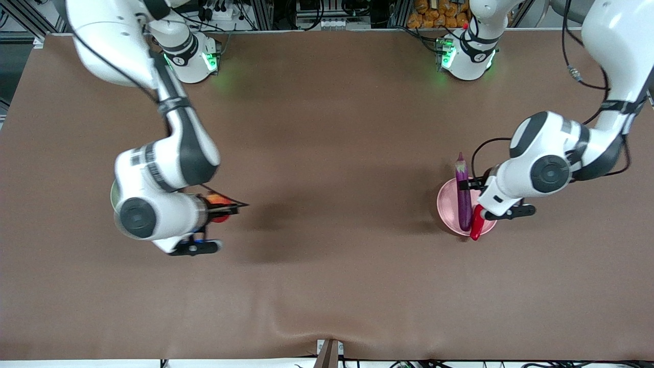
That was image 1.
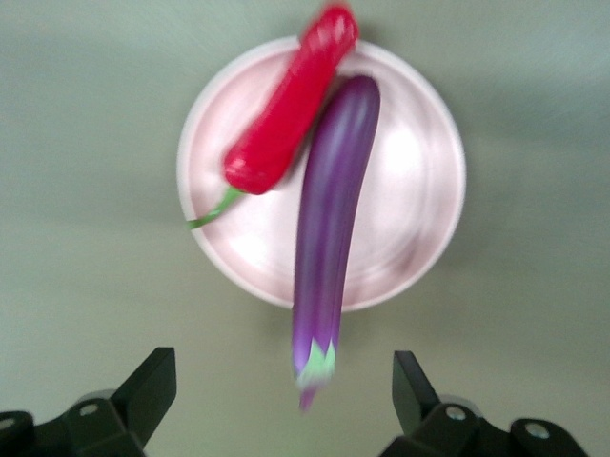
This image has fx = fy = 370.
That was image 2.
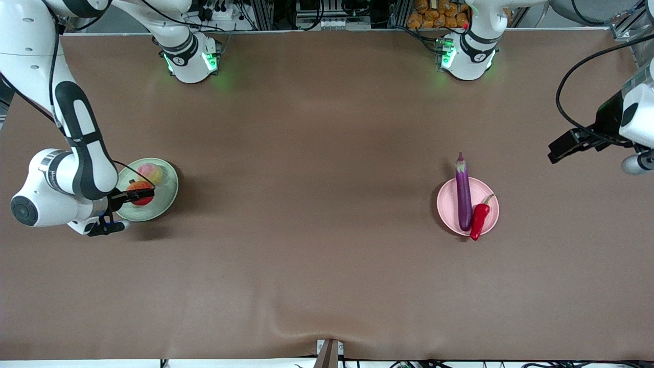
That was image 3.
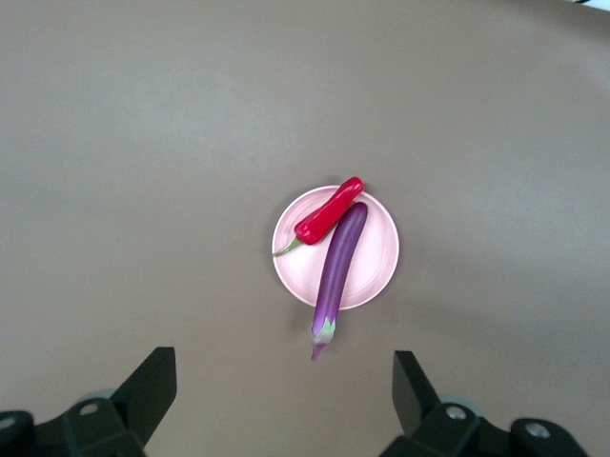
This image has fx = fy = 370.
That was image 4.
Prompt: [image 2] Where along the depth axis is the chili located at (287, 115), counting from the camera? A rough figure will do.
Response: In camera coordinates, the chili located at (287, 115) has a depth of 22cm.

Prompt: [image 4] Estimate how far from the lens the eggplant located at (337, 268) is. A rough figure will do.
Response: Seen from the camera, the eggplant located at (337, 268) lies at a depth of 56cm.

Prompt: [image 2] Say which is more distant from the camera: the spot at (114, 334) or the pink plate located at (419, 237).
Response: When the spot at (114, 334) and the pink plate located at (419, 237) are compared by camera distance, the farther is the spot at (114, 334).

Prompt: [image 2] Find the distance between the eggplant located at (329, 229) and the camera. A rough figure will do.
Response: The depth of the eggplant located at (329, 229) is 24cm.

